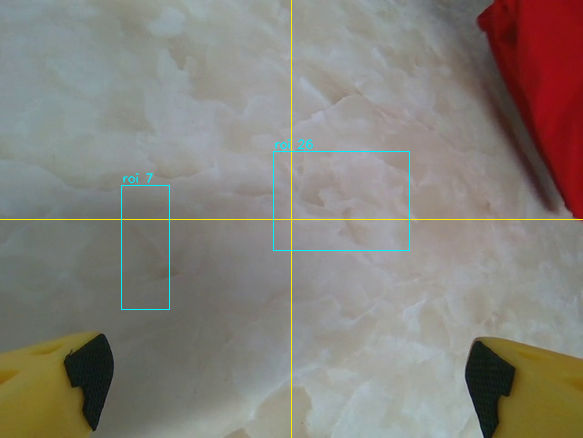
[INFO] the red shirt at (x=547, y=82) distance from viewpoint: 267 mm
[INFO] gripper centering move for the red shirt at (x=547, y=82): 195 mm right; 49 mm up
